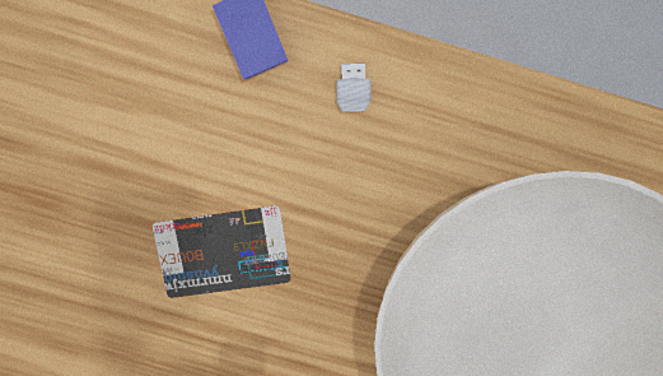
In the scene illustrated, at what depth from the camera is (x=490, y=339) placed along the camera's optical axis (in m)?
0.349

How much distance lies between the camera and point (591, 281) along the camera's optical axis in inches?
13.41

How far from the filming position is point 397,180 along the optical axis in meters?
0.329

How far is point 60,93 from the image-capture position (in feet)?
1.004

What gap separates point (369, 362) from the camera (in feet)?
1.152

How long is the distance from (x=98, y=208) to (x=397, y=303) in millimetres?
204

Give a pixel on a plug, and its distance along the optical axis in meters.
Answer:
[353, 88], 0.308 meters

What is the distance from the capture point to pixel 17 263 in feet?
1.061

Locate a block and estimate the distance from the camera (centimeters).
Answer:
(250, 32), 29.3 centimeters

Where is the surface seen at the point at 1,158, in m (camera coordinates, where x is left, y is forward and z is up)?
(0.216, 0.311, 0.019)

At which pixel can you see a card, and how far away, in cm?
[222, 251], 33.0 cm

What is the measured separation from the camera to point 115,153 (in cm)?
31.5

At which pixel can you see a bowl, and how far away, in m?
(552, 330), 0.350 m

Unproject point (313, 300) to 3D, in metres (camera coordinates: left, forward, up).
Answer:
(0.013, 0.341, -0.077)

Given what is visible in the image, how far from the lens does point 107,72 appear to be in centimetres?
30.5
